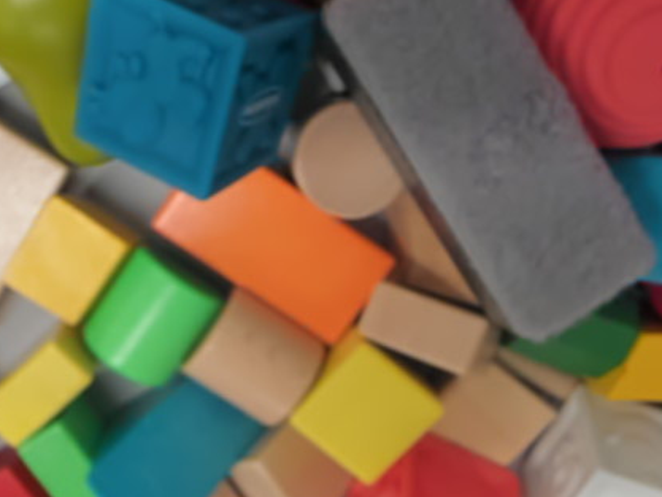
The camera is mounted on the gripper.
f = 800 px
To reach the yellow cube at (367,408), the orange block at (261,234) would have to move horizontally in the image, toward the right.
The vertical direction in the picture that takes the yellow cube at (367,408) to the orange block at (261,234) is up.
